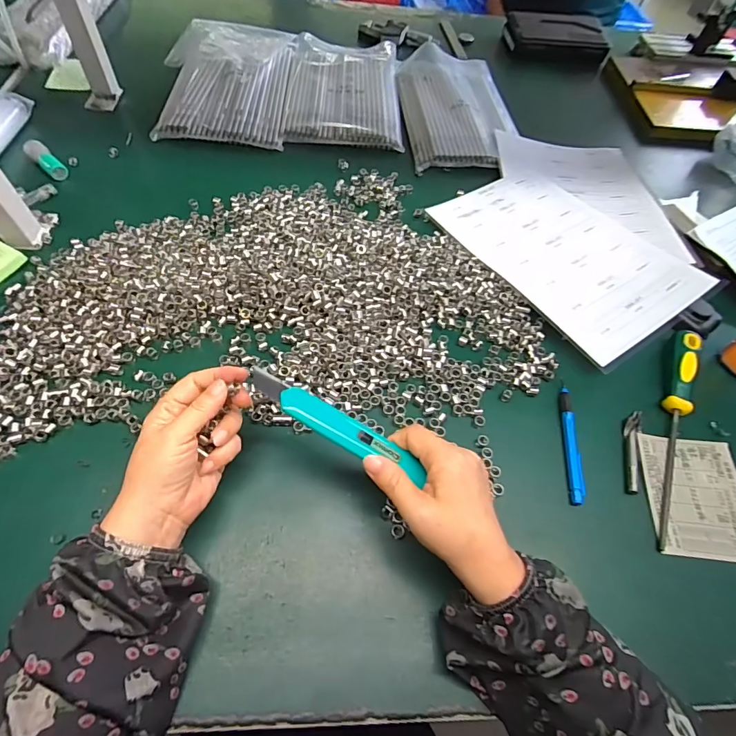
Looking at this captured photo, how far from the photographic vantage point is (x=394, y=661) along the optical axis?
30.7cm

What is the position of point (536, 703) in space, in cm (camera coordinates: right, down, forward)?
(10.9, 21.6, 27.2)

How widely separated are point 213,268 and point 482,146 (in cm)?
46.0

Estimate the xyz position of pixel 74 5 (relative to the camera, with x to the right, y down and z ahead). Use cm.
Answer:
(-39.8, -49.1, 57.4)

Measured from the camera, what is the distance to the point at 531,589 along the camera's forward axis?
27.1 centimetres

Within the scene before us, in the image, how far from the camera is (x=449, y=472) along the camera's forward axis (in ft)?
0.93

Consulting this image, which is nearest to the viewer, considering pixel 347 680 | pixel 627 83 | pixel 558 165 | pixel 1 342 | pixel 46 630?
pixel 46 630

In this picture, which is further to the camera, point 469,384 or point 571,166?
point 571,166

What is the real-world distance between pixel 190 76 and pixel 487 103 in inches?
19.60

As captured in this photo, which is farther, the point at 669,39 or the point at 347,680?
the point at 669,39

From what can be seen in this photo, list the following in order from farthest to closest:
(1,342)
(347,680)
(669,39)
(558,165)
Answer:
(669,39) → (558,165) → (1,342) → (347,680)

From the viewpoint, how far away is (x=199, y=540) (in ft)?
1.11

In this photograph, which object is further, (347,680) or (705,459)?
(705,459)

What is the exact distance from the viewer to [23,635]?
9.83 inches

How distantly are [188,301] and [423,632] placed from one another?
1.230ft

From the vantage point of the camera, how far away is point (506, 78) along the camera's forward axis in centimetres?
93.0

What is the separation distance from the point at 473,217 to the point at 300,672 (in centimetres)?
52.8

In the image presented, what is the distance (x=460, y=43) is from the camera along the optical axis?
2.882ft

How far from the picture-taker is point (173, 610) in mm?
294

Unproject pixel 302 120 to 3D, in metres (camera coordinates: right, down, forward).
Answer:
(-0.102, -0.385, 0.659)

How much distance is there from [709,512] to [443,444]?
0.29 metres

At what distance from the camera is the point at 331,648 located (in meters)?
0.31

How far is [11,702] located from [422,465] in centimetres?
26.9
